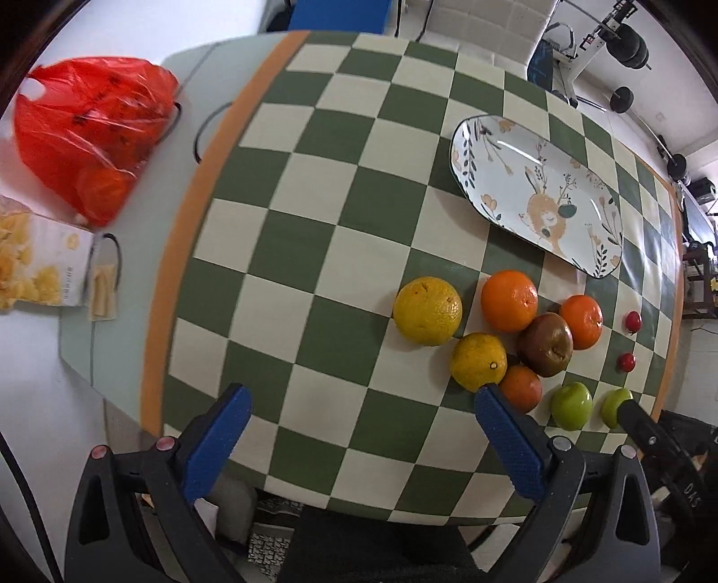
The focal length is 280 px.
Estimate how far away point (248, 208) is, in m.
0.258
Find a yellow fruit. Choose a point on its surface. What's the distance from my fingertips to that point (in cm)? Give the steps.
Where the fingertips would meet: pixel (360, 376), depth ≈ 13.1 cm
Yellow fruit: pixel (426, 310), depth ≈ 21.4 cm
Ahead = object depth - fingertip depth = 21.4 - 13.1 = 8.3 cm
Right of the fingertips ≈ 5.3 cm
Down from the fingertips ≈ -3.1 cm
Straight-line distance = sqrt(ahead^2 + right^2 + down^2) = sqrt(8.3^2 + 5.3^2 + (-3.1)^2) = 10.3 cm
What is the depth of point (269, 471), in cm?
25.6
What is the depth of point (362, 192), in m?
0.256
